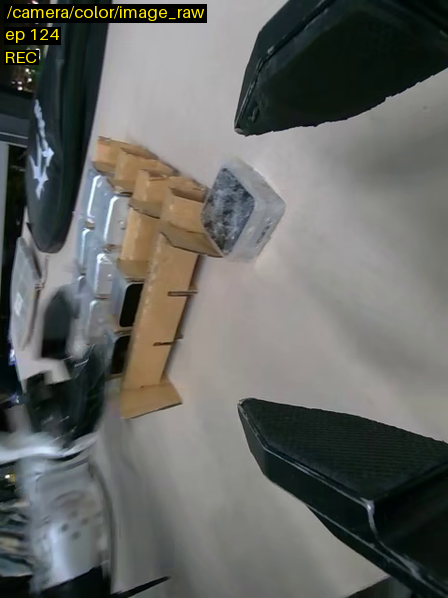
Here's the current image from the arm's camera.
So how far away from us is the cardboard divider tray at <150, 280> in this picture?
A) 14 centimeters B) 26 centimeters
B) 26 centimeters

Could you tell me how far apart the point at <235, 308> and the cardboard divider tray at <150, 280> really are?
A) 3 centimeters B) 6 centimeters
B) 6 centimeters

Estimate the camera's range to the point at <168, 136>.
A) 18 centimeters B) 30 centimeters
B) 30 centimeters

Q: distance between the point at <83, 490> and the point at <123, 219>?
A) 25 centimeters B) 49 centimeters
A) 25 centimeters

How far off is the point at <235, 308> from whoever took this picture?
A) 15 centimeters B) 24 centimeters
B) 24 centimeters

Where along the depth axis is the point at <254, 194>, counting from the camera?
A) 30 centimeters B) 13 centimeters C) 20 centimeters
C) 20 centimeters

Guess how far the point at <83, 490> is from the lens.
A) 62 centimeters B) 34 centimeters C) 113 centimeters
B) 34 centimeters

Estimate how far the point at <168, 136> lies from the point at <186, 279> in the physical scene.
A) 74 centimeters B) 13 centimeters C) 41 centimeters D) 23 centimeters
B) 13 centimeters

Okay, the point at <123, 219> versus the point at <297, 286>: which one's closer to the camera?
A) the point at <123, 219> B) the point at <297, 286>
B) the point at <297, 286>

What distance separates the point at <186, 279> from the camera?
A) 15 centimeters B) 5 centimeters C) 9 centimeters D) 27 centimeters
D) 27 centimeters

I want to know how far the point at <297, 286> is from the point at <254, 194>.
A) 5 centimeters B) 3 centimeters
A) 5 centimeters

